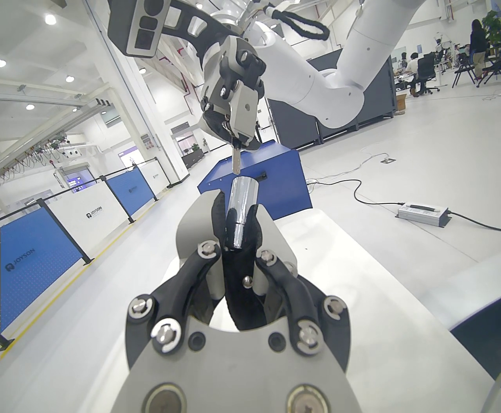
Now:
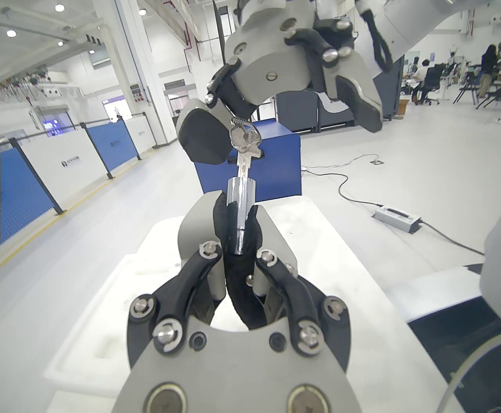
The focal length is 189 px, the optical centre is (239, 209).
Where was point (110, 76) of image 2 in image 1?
[122, 131]
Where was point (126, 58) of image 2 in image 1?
[134, 113]
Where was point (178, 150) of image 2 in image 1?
[190, 185]
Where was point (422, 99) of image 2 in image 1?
[422, 90]
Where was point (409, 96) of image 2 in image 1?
[406, 90]
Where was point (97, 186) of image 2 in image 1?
[120, 231]
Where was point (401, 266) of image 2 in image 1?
[439, 264]
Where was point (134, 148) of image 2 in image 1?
[150, 190]
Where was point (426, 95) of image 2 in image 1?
[424, 85]
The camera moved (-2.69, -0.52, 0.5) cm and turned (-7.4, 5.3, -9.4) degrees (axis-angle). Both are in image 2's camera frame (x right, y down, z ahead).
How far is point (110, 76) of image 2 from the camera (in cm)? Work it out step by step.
Same point in image 1: (122, 131)
Lens distortion: too large to triangulate
Depth ≈ 522.3 cm
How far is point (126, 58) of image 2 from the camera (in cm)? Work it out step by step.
Same point in image 1: (134, 113)
Lens distortion: too large to triangulate
Depth ≈ 464.3 cm
